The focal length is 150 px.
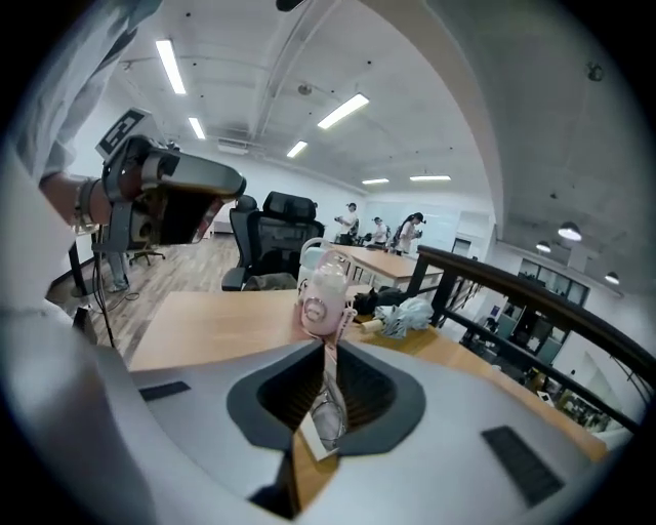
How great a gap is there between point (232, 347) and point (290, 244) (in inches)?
31.75

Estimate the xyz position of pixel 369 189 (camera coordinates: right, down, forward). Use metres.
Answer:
(1.561, -3.021, 5.795)

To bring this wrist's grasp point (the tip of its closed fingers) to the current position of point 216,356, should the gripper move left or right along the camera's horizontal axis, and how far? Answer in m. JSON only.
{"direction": "left", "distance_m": 0.206}

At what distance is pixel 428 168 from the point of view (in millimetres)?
3909

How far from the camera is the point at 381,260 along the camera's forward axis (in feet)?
4.638

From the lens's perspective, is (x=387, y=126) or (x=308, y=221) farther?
(x=387, y=126)

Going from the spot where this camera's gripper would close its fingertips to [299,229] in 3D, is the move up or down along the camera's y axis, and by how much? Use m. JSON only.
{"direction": "up", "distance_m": 0.286}

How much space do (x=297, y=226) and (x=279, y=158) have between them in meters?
4.955

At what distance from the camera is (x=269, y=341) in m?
0.296

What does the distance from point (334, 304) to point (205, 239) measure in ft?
15.973

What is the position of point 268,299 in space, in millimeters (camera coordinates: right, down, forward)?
(-195, 113, 448)

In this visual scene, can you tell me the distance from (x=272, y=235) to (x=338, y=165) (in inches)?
223.35

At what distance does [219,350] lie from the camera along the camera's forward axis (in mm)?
236

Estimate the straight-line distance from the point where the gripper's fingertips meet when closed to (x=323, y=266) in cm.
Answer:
22.9

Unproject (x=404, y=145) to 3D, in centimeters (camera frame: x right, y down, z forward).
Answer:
(194.5, -314.7, 326.1)

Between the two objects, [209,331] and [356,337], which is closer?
[209,331]

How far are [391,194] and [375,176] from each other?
0.939 m

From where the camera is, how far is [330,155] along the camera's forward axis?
4776mm

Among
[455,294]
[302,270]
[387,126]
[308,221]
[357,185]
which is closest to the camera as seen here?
[302,270]

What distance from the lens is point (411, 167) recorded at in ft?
13.876

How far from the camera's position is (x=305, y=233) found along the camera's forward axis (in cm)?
104.3

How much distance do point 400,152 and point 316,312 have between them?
5.123 meters

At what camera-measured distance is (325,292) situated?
31.4 centimetres

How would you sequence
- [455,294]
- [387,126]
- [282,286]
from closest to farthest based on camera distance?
[282,286], [455,294], [387,126]

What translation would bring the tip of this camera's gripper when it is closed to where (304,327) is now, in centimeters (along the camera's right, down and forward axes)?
(-5.7, 10.4, 25.1)

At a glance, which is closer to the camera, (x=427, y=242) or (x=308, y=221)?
(x=308, y=221)

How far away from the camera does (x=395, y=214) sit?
509.2cm
